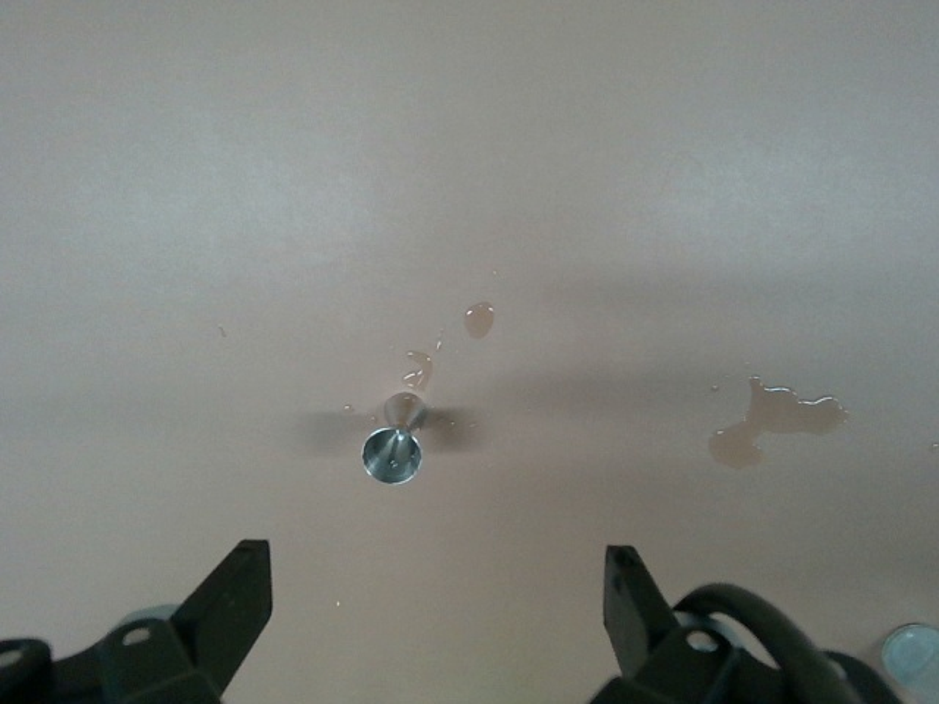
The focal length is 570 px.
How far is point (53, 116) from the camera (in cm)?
50.3
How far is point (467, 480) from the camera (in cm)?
58.4
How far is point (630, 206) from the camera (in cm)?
53.4
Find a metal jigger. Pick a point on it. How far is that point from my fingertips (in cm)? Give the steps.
Where the fingertips would meet: pixel (438, 573), depth ≈ 16.4 cm
Metal jigger: pixel (392, 448), depth ≈ 46.5 cm
Ahead = object depth − fingertip depth = 46.5 − 16.4 = 30.1 cm
Right of the fingertips ≈ -5.6 cm
Down from the fingertips ≈ 1.1 cm
Total distance = √(ahead² + right² + down²) = √(30.1² + (-5.6)² + 1.1²) = 30.6 cm
